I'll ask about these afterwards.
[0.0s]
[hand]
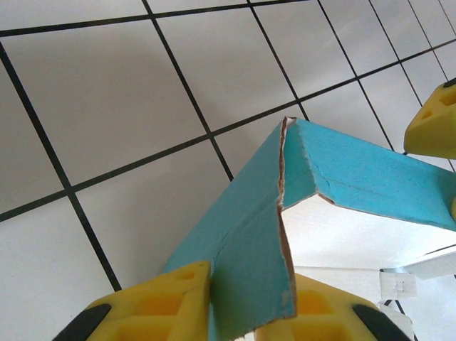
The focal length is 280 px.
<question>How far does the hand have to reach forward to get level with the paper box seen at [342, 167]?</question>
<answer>0.8 cm or so.</answer>
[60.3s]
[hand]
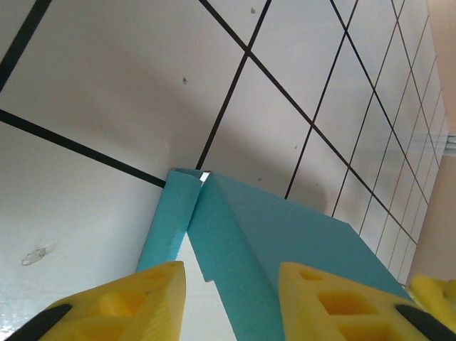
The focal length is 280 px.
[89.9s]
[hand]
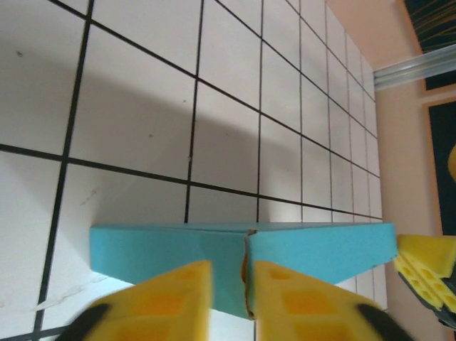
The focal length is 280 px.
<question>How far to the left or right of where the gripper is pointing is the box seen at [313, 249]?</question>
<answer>Just about 3.7 cm right.</answer>
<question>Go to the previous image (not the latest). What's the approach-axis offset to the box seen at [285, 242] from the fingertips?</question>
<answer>The box seen at [285, 242] is 3.8 cm ahead.</answer>
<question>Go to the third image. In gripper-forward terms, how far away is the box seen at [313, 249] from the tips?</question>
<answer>Close to 2.7 cm.</answer>
